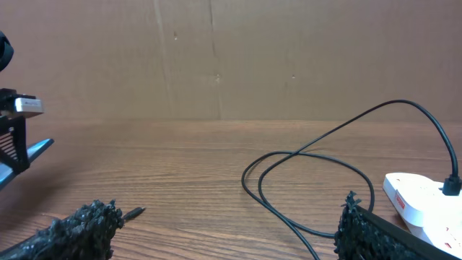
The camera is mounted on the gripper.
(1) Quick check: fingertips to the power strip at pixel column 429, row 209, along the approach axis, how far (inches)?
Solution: 4.9 inches
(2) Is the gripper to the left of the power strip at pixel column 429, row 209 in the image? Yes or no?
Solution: Yes
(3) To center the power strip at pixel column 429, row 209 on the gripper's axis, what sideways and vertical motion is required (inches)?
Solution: Right: 8.6 inches, down: 4.5 inches
